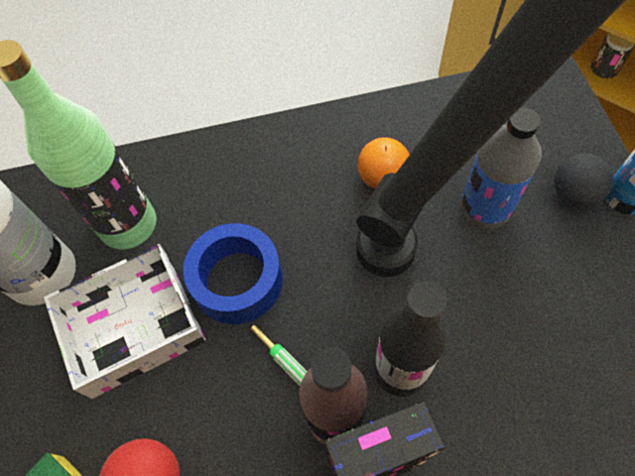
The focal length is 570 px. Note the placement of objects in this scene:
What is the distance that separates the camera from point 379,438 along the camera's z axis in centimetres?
44.7

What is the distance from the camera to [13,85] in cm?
49.2

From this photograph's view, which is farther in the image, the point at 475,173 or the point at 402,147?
the point at 402,147

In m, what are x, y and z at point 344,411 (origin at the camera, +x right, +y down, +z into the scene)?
(0.023, 0.143, 0.474)

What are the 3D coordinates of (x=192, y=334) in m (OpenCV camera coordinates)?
(-0.138, 0.107, 0.635)

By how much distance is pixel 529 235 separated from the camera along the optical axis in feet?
2.343

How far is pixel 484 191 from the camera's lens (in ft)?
2.149

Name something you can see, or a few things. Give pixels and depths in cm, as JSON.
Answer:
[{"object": "tray", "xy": [122, 321], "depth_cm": 68.3}, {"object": "bottle", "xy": [332, 395], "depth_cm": 43.9}, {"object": "box", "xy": [386, 444], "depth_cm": 44.5}]

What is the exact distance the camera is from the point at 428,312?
43.5 centimetres

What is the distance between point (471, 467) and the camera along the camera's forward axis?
59.8cm

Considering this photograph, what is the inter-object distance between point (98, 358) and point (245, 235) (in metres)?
0.220

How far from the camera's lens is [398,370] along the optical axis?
1.760 feet

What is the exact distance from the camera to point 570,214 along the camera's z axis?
72.5 centimetres

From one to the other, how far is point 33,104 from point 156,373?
317 millimetres

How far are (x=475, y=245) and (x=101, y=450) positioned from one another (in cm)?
49.2

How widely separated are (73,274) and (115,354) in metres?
0.124
